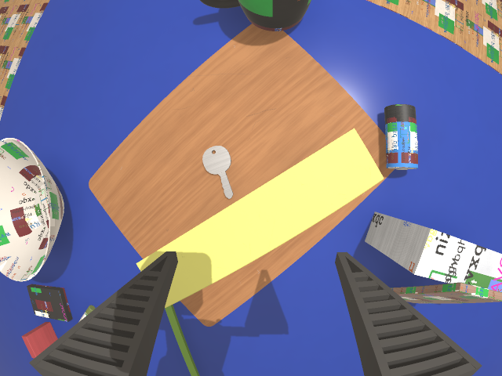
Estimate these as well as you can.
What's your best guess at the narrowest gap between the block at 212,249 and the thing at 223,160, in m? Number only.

0.007

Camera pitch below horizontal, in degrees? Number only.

85

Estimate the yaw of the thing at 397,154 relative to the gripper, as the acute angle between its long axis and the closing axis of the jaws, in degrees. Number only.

89

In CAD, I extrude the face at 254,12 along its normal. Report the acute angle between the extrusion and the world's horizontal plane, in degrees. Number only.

5

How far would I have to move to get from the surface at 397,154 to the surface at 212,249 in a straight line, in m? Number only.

0.187

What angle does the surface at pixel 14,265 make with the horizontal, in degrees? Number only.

59

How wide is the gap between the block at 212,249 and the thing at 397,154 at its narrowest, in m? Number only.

0.044

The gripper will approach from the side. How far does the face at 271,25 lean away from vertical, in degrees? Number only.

9

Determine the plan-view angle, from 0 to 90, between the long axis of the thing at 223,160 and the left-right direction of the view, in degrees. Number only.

70

